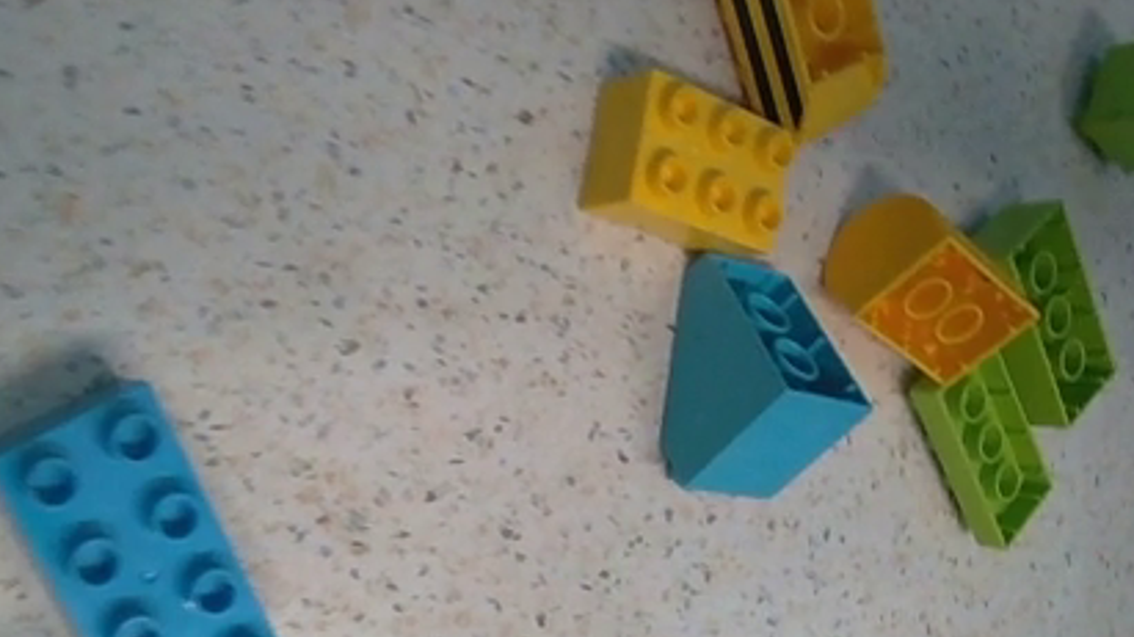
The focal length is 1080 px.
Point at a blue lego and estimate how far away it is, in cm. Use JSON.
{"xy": [760, 390], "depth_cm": 25.1}
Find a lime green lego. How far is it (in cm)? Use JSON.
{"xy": [1060, 362], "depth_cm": 32.8}
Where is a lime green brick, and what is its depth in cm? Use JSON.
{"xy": [975, 426], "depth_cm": 32.8}
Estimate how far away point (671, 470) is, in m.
0.279
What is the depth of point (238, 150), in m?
0.217
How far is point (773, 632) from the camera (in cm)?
30.5
